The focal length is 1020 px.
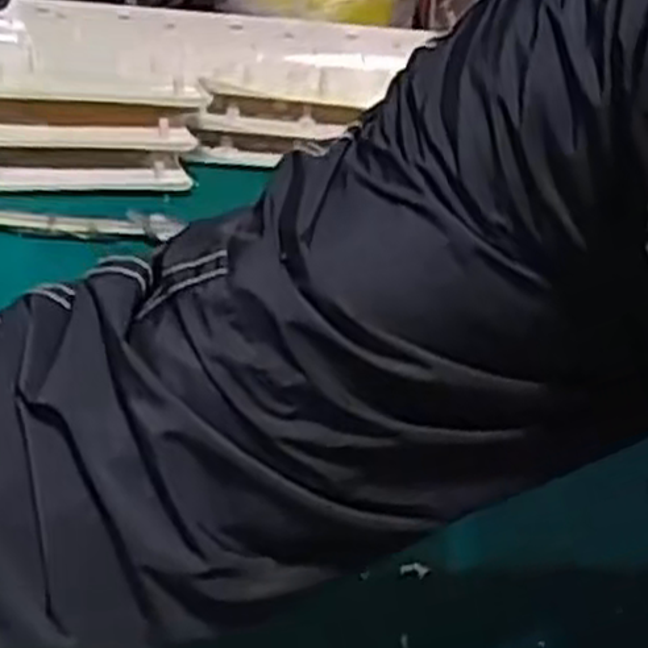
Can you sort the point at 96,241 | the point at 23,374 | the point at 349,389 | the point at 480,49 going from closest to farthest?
the point at 480,49, the point at 349,389, the point at 23,374, the point at 96,241

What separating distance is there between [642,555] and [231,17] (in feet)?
1.664

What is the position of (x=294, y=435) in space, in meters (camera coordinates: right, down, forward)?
(-0.009, 0.034, 0.307)

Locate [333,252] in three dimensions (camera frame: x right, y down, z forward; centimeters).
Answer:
(0.3, -2.0, 28.6)

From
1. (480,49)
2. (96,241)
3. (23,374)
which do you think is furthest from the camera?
(96,241)

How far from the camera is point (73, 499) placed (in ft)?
1.087

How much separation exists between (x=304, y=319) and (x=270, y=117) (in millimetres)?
552

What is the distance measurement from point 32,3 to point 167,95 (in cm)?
16.5

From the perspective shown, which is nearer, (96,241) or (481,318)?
(481,318)

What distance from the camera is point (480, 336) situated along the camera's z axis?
286 mm

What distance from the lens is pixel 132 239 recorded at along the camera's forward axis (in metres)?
0.754

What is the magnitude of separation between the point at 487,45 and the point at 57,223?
54.6cm

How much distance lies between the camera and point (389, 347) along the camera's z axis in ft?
0.945

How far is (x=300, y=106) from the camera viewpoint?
0.785 metres

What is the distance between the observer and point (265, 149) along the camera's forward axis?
2.742ft

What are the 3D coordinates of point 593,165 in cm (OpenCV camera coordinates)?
(6.6, -3.9, 24.7)

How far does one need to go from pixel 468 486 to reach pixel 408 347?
0.067 metres

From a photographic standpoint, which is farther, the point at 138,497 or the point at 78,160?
the point at 78,160

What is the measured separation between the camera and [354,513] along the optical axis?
328 millimetres

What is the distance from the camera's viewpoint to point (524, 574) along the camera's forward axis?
545mm

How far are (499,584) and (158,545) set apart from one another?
272 millimetres

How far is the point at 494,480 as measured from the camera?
1.089 feet

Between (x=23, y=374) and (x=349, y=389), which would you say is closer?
(x=349, y=389)
